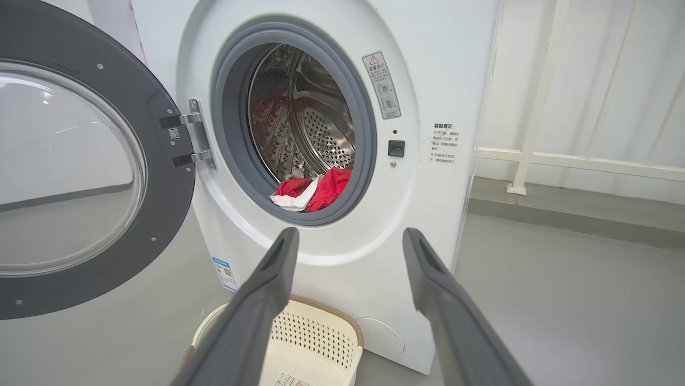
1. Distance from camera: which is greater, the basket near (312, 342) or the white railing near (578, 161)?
The white railing
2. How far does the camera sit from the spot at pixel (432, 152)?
32.4 cm
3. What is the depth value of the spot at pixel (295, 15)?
34.6 cm
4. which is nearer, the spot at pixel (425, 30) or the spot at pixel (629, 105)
The spot at pixel (425, 30)
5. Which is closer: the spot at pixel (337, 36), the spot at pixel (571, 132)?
The spot at pixel (337, 36)
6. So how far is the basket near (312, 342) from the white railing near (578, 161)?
118.6 cm
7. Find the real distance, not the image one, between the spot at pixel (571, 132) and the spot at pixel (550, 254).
53.8 cm
